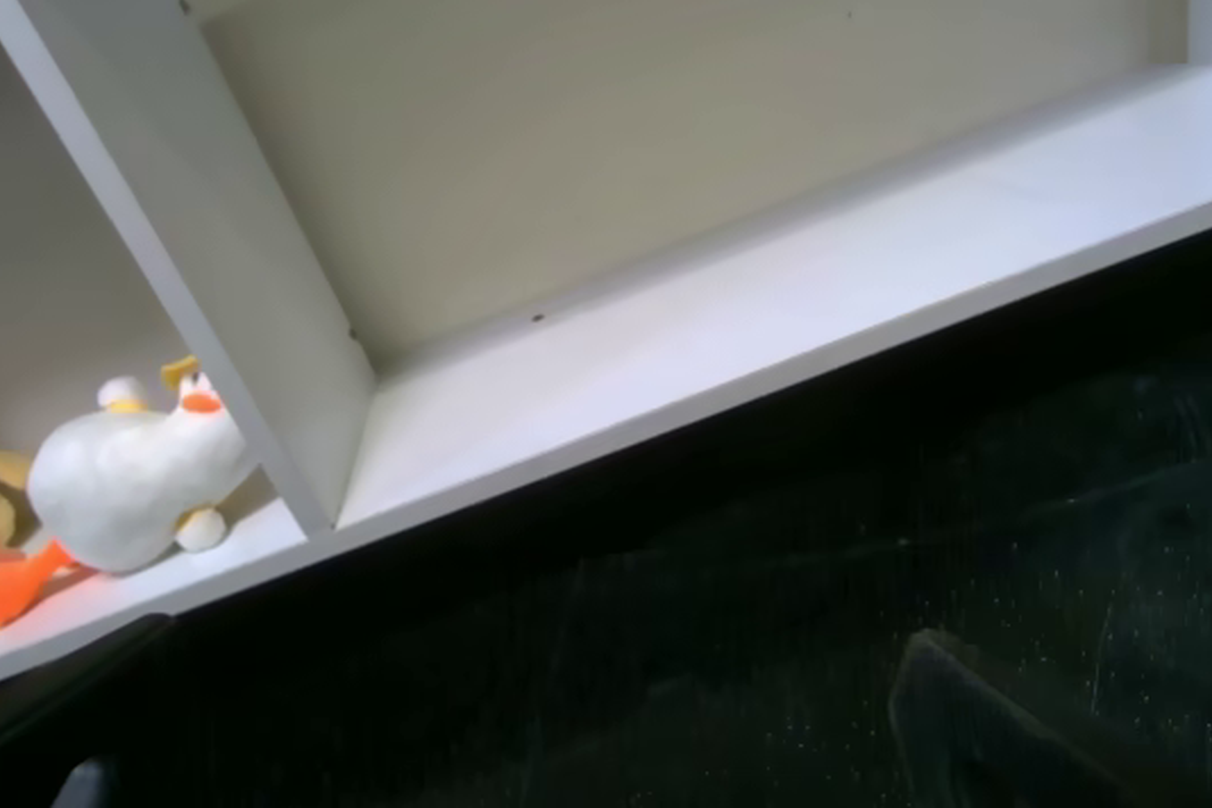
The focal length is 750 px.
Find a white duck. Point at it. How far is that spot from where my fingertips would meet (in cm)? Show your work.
Where the fingertips would meet: at (545, 635), depth: about 9.9 cm
White duck: at (135, 466), depth: about 33.9 cm
Ahead = object depth - fingertip depth = 33.9 - 9.9 = 24.0 cm
Right of the fingertips: about -18.7 cm
Down from the fingertips: about -0.3 cm
Straight-line distance = sqrt(ahead^2 + right^2 + down^2) = sqrt(24.0^2 + (-18.7)^2 + (-0.3)^2) = 30.4 cm
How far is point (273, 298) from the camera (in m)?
0.352
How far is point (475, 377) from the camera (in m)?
0.409
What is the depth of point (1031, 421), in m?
0.351
